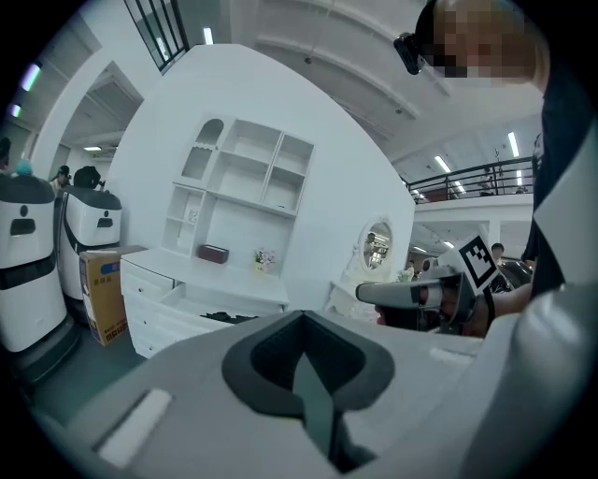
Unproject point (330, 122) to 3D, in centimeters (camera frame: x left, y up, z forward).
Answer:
(-34.0, 131.7, 128.6)

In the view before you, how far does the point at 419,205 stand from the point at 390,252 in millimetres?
2933

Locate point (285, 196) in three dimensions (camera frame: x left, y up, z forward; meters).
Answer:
(0.128, 0.388, 1.231)

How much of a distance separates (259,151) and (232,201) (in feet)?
1.757

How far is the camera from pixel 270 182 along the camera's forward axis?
119.1cm

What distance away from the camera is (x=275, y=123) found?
3.743ft

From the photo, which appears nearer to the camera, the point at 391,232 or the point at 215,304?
the point at 215,304

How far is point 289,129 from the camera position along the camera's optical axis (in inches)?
46.45

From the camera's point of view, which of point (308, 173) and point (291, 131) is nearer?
point (308, 173)

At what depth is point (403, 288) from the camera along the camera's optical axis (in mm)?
138

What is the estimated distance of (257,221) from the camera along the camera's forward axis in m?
1.191

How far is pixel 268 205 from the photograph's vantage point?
99.0cm

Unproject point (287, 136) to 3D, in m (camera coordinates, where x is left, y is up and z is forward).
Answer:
(0.099, 0.834, 0.979)

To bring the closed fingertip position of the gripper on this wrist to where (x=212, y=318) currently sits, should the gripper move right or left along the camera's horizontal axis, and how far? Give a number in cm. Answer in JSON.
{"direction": "left", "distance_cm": 36.4}

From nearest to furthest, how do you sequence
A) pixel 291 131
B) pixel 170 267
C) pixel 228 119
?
1. pixel 170 267
2. pixel 228 119
3. pixel 291 131

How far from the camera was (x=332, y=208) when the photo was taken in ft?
4.392

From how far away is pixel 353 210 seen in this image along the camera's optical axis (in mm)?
1406

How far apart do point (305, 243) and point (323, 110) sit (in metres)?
1.514

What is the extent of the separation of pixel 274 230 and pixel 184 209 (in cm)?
82.8

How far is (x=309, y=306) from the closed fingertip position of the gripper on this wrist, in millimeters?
1391

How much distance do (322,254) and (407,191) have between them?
155.4 centimetres

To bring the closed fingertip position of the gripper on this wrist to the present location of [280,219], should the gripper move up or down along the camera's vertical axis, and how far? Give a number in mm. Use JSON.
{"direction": "up", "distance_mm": 238}

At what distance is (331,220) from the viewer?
134.4cm

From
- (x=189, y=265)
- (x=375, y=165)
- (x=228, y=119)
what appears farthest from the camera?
(x=375, y=165)

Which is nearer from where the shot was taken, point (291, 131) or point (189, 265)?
point (189, 265)

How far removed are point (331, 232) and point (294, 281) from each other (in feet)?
1.907

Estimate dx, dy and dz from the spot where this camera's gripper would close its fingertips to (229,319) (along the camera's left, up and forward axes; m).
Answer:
(0.303, -0.280, 0.403)
